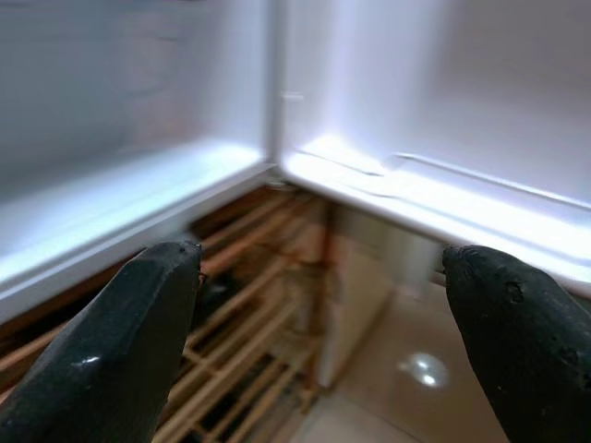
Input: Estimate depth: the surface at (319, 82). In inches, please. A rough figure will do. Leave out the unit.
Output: 18
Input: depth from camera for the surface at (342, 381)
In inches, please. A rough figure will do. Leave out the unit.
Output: 38
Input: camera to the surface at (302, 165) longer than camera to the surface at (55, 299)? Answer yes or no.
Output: yes
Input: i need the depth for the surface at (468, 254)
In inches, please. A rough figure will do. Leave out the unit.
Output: 3
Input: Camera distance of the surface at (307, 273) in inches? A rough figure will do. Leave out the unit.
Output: 27
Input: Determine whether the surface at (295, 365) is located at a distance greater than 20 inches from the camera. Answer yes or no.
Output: yes
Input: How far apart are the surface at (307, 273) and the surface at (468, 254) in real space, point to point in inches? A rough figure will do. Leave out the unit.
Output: 24
